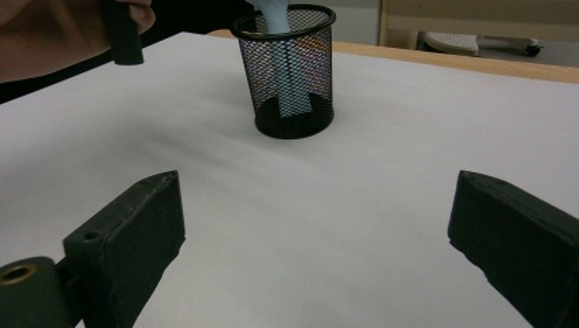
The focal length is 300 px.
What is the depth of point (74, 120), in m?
0.367
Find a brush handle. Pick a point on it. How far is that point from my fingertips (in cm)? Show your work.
Where the fingertips would meet: pixel (312, 181), depth ≈ 11.2 cm
Brush handle: pixel (123, 37), depth ≈ 24.3 cm
Ahead = object depth − fingertip depth = 24.3 − 11.2 = 13.1 cm
Right of the fingertips ≈ -14.5 cm
Down from the fingertips ≈ -11.1 cm
Straight-line distance = √(ahead² + right² + down²) = √(13.1² + (-14.5)² + (-11.1)²) = 22.5 cm
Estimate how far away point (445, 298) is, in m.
0.156
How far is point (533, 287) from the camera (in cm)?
7.0
